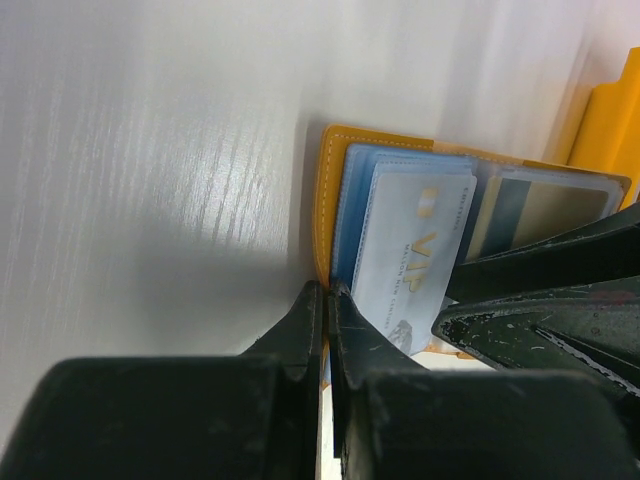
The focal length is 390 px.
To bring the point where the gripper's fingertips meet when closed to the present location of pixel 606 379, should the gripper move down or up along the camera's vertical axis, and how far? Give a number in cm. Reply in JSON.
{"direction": "down", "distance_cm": 2.6}

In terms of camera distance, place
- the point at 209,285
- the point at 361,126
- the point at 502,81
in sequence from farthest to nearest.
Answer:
1. the point at 502,81
2. the point at 361,126
3. the point at 209,285

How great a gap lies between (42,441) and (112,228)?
82mm

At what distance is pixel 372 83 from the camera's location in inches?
5.65

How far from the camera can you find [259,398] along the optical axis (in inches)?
1.32

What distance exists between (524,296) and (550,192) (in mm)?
57

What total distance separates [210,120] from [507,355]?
12.7 centimetres

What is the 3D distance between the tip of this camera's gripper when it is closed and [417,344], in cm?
5.7

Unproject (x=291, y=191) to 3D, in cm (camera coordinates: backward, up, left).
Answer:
(-13.4, 1.7, 1.1)

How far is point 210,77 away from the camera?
0.355ft

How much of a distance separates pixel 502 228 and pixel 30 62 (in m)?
0.167

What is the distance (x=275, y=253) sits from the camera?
5.34 inches

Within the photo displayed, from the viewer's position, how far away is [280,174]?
129 millimetres

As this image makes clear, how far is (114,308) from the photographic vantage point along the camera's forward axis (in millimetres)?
108

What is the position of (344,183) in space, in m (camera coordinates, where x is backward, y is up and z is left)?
(-0.137, 0.020, -0.007)

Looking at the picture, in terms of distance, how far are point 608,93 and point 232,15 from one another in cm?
24.6

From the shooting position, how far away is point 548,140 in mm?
236

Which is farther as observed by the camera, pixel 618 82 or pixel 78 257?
pixel 618 82

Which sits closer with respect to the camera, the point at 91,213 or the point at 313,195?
the point at 91,213

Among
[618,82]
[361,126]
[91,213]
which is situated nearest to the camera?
[91,213]

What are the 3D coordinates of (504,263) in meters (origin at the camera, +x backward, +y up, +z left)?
(-0.161, -0.009, -0.074)

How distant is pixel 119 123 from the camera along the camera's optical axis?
0.321ft

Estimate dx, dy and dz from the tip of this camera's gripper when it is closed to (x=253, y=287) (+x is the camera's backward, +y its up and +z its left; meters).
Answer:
(0.015, 0.003, 0.025)

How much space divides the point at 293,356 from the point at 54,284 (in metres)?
0.066

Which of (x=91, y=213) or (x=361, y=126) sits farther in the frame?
(x=361, y=126)

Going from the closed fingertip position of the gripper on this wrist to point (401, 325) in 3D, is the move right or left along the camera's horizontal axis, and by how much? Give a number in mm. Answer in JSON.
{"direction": "right", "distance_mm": 32}

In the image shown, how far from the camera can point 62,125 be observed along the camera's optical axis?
0.091 m
